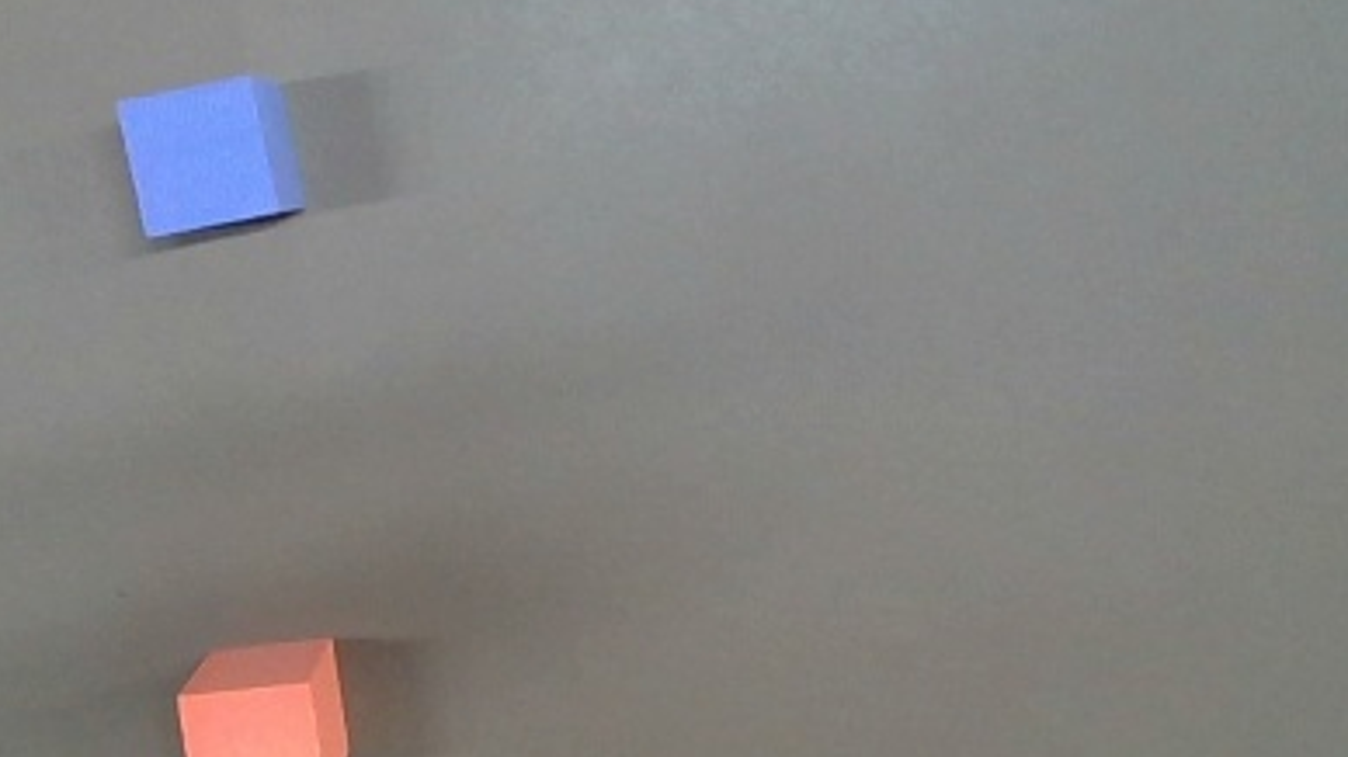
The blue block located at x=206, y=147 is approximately 7.1 centimeters in width.
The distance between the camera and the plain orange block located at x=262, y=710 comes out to 60.8 centimeters.
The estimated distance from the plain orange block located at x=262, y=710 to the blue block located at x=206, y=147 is 25.3 centimeters.
